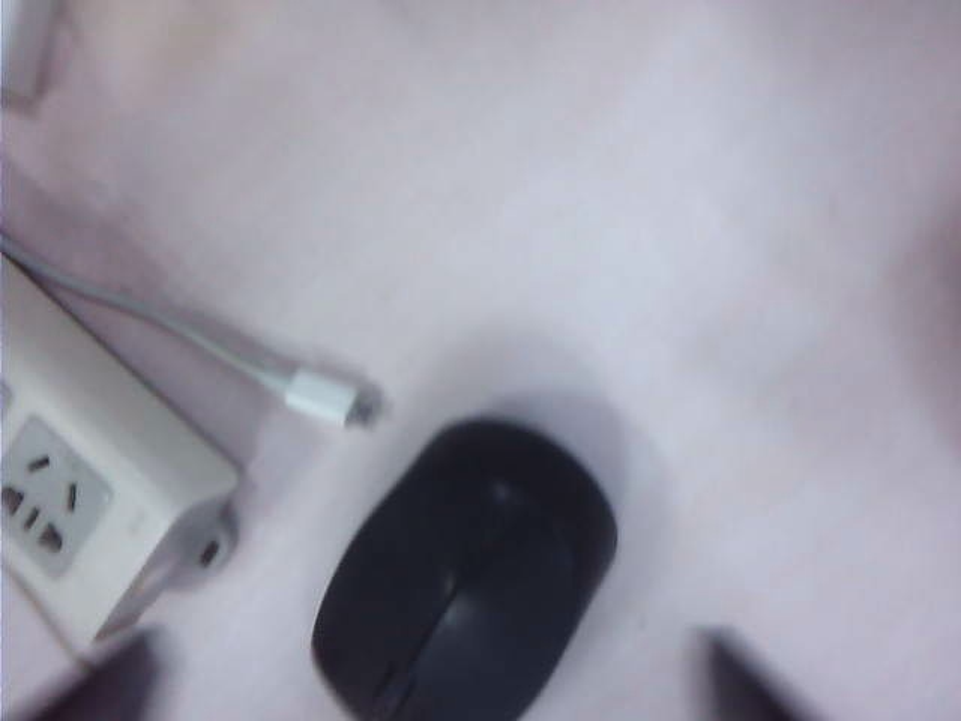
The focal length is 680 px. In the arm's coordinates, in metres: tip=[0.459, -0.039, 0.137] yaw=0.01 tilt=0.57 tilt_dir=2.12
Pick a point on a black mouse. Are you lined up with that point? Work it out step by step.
Black mouse: at (467, 579)
Going straight down, the gripper lands at: (548, 517)
Offset right in the picture: about -0.018 m
Offset up in the picture: about -0.016 m
Picture right, in the arm's axes = (cos(yaw), sin(yaw)) = (cos(0.01), sin(0.01)) = (1.000, 0.010)
Picture up, in the arm's axes = (-sin(yaw), cos(yaw)) = (-0.010, 1.000)
Move = offset right * picture right + offset up * picture up = -0.018 * (1.000, 0.010) + (-0.016) * (-0.010, 1.000) = (-0.018, -0.016) m
Target = tip + move = (0.459, -0.039) + (-0.018, -0.016) = (0.441, -0.055) m
Length of the move = sqrt((-0.018)^2 + (-0.016)^2) = 0.024 m
Lined up (within 0.02 m)? 0.024 >= 0.02, so no
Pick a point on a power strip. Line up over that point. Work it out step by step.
Power strip: at (74, 512)
Going straight down, the gripper lands at: (548, 517)
Offset right in the picture: about -0.132 m
Offset up in the picture: about -0.009 m
Picture right, in the arm's axes = (cos(yaw), sin(yaw)) = (cos(0.01), sin(0.01)) = (1.000, 0.010)
Picture up, in the arm's axes = (-sin(yaw), cos(yaw)) = (-0.010, 1.000)
Move = offset right * picture right + offset up * picture up = -0.132 * (1.000, 0.010) + (-0.009) * (-0.010, 1.000) = (-0.132, -0.010) m
Target = tip + move = (0.459, -0.039) + (-0.132, -0.010) = (0.327, -0.049) m
Length of the move = sqrt((-0.132)^2 + (-0.010)^2) = 0.132 m
Lined up already (within 0.02 m)? 0.132 >= 0.02, so no
